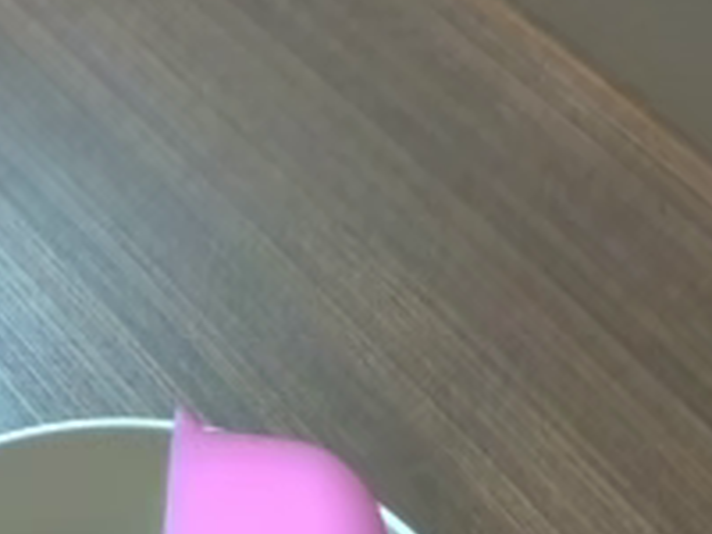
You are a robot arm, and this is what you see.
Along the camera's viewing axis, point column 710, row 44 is 46.3 cm out.
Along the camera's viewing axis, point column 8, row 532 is 26.3 cm out.
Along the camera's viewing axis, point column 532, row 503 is 37.6 cm out.
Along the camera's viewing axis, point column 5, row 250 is 41.0 cm out.
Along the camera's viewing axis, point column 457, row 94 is 49.0 cm out.
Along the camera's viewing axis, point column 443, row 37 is 51.1 cm out.
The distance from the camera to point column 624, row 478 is 38.7 cm.
